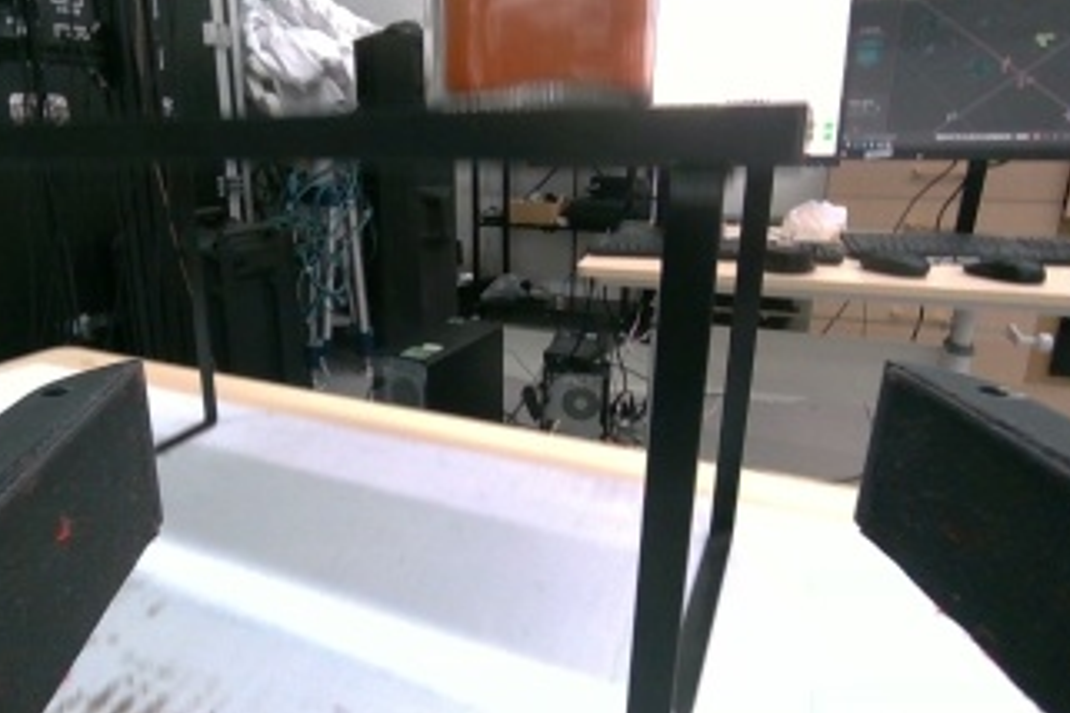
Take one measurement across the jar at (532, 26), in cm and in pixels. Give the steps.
True size ≈ 5.7 cm
Opposite edges: (428, 26), (651, 26)
Apparent size = 651 - 428 = 223 px
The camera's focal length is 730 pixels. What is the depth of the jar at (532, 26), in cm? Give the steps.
Depth = focal length × true size / apparent size = 730 × 5.7 / 223 = 18.7 cm
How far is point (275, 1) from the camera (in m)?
2.752
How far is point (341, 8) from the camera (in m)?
2.820
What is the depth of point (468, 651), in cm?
30.4
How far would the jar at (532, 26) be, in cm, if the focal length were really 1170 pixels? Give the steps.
Depth = focal length × true size / apparent size = 1170 × 5.7 / 223 = 29.9 cm
